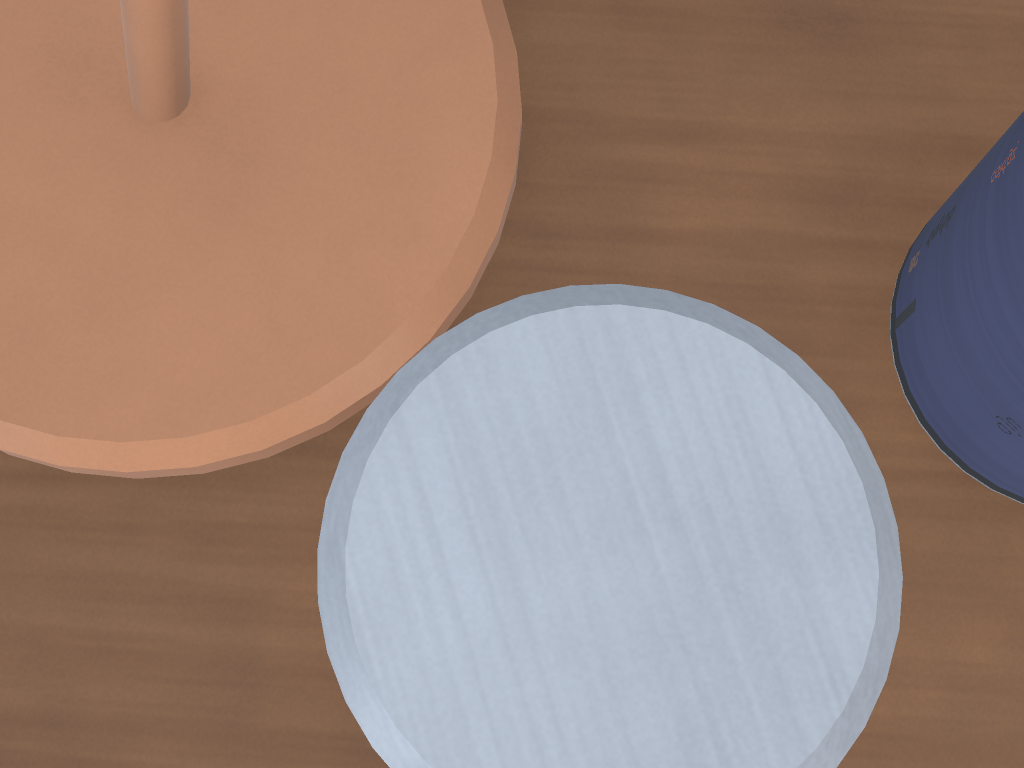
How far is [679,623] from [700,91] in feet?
0.541

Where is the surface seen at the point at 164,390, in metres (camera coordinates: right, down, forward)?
(-0.068, 0.001, 0.271)

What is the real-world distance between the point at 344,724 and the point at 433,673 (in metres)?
0.113

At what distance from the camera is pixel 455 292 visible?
279mm

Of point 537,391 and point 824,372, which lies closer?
point 537,391

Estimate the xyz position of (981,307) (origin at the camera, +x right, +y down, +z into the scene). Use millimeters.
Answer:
(79, -13, 235)

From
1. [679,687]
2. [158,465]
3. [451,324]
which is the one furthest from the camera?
[451,324]

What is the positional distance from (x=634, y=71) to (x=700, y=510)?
157 mm

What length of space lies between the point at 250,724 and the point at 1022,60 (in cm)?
21.7

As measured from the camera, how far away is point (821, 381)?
180 millimetres

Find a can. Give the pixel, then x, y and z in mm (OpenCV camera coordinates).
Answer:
[609, 546], at (12, 20, 172)

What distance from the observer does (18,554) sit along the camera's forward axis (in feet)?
0.924

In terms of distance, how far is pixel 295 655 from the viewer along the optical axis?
0.909 ft

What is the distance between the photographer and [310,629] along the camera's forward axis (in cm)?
27.8

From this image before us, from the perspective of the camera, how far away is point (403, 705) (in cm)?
16.8

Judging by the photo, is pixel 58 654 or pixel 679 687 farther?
pixel 58 654

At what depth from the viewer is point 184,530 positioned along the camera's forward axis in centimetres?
28.3

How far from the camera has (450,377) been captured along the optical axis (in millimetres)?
177
